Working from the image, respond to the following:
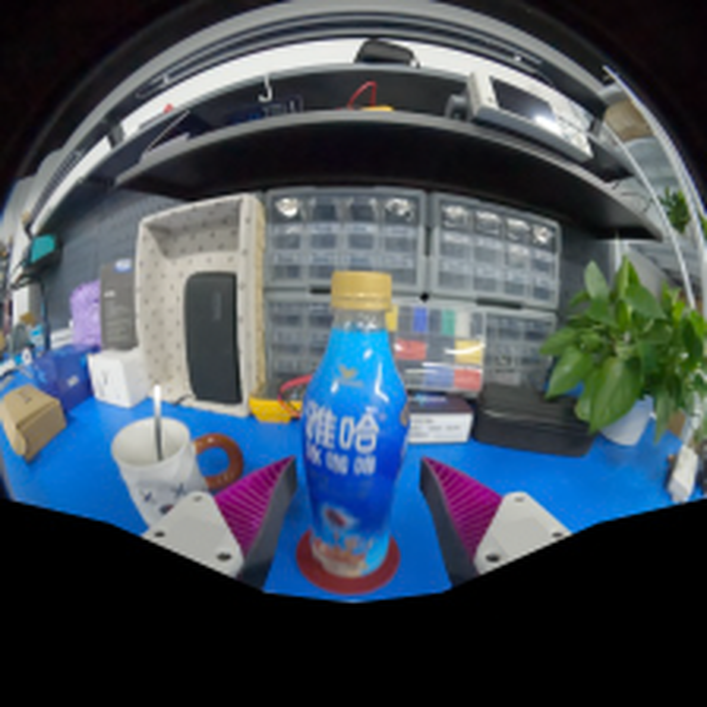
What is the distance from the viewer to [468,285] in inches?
17.31

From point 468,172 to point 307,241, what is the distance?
1.068ft

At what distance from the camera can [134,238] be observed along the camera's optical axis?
565 millimetres

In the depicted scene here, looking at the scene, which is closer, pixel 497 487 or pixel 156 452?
pixel 156 452

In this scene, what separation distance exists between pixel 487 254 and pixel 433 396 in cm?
26.4

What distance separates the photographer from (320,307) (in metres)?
0.462

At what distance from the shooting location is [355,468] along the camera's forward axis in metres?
0.127

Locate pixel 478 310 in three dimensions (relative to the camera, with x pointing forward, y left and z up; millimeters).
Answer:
(416, -200, 67)

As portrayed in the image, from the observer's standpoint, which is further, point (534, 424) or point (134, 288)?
point (134, 288)

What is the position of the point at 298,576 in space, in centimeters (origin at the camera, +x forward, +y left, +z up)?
(16.2, 4.6, -18.1)

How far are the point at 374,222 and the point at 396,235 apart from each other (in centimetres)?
4.2

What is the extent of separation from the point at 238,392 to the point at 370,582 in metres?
0.350

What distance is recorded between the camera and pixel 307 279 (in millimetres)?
454

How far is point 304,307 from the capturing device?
18.26 inches

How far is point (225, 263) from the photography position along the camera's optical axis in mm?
435

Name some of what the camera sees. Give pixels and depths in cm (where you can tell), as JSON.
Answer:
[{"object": "bottle", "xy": [351, 427], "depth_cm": 12.2}, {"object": "white cup", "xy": [153, 465]}, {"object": "table", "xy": [96, 506]}]

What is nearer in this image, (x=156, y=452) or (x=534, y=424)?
(x=156, y=452)

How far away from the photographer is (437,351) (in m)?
0.409
